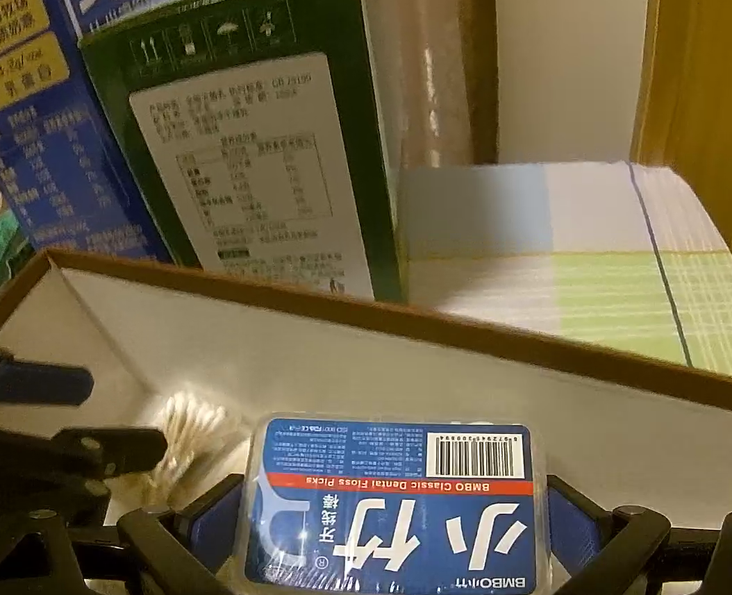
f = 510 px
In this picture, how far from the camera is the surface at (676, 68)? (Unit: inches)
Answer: Depth: 12.7 in.
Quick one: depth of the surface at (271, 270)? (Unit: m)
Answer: 0.277 m, roughly.
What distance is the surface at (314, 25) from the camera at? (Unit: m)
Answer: Depth: 0.181 m.
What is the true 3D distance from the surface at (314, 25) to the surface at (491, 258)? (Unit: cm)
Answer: 19.9 cm
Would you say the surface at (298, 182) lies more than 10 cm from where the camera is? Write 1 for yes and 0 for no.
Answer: 1
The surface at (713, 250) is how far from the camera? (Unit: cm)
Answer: It's 30.6 cm away.
